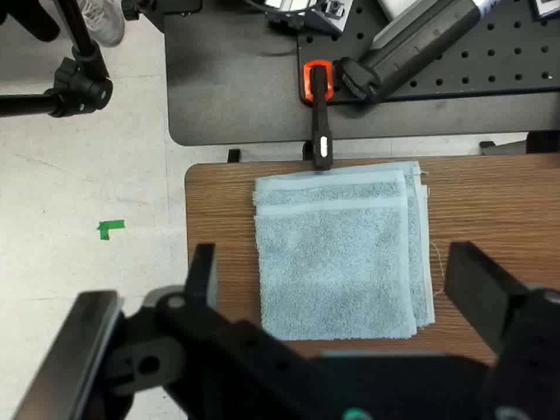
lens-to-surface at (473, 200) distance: 455 millimeters
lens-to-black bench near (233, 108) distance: 475 millimeters
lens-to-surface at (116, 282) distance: 1269 millimeters
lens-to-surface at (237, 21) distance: 471 millimeters
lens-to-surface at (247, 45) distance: 472 millimeters
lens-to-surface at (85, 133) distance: 1250 millimeters
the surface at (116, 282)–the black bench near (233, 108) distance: 966 millimeters
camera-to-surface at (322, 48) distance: 453 millimeters
